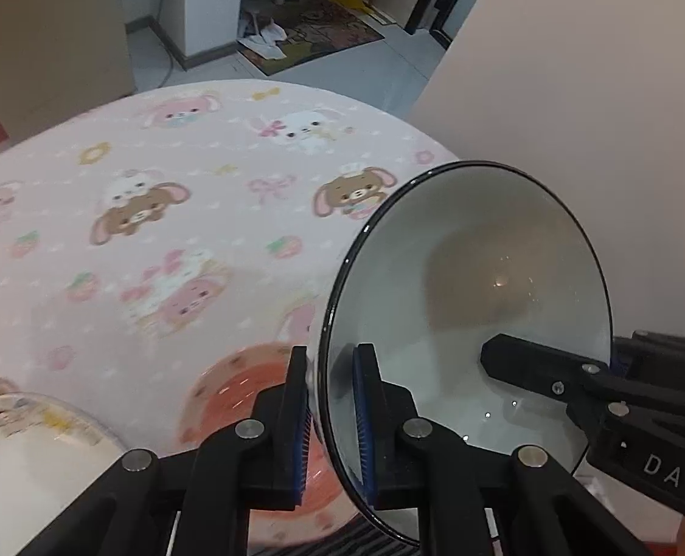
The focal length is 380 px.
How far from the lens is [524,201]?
12.1 cm

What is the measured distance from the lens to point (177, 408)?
0.248 metres

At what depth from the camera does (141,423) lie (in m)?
0.236

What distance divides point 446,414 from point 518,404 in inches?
1.19

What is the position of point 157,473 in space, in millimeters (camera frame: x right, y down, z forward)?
(-38, 41, 63)

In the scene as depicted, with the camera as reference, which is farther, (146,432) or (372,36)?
(372,36)

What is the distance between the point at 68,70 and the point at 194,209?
1.069m

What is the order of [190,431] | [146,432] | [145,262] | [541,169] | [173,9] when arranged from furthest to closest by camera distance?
[173,9], [541,169], [145,262], [146,432], [190,431]

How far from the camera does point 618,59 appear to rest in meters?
0.284

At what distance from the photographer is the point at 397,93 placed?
1.496 m

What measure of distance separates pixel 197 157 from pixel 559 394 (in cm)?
34.4

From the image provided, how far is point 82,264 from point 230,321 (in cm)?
14.2

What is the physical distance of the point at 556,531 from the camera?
0.153ft

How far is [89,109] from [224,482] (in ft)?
4.753

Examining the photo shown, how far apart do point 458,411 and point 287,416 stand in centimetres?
8.7

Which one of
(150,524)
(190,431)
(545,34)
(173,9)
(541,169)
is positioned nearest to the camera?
(150,524)

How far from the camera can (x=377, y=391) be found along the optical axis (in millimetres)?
94

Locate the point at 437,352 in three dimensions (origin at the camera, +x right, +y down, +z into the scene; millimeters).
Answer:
(38, 31, 147)

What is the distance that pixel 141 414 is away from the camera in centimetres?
23.8

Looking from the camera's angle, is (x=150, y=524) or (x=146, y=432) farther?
(x=146, y=432)

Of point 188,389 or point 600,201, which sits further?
point 600,201

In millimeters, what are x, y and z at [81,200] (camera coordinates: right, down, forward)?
(-242, -69, 280)

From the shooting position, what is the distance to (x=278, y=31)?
1458mm
